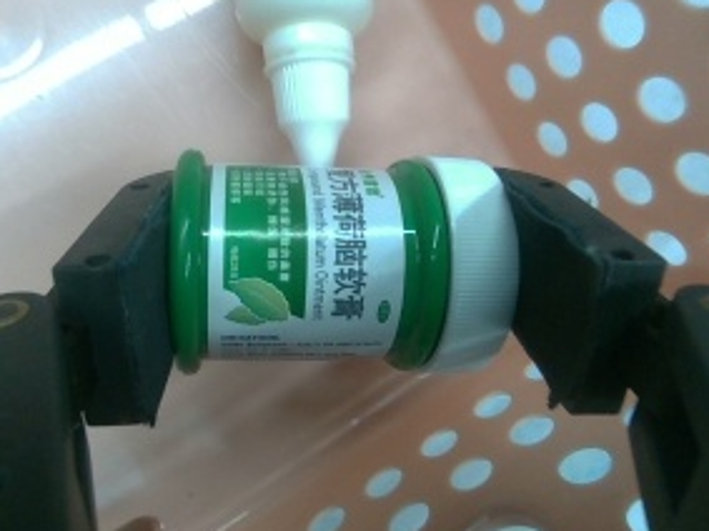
How wide is the small green bottle where the fingers would close on it?
0.030 meters.

How long is the small green bottle, measured along its longest visible side?
0.052 meters.

Looking at this photo, what's the depth of the small green bottle?
0.077 meters.

